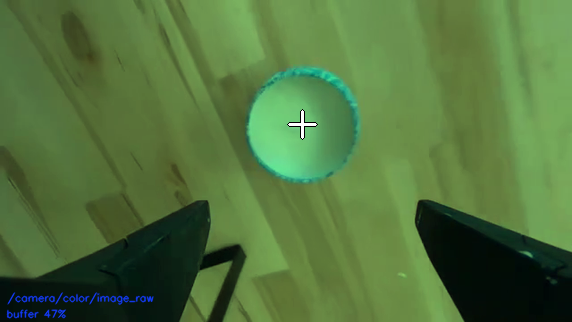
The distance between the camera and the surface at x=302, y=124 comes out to 0.160 m.
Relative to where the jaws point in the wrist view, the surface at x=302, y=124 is 0.018 m up.
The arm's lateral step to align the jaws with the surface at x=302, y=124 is 0.005 m to the left.
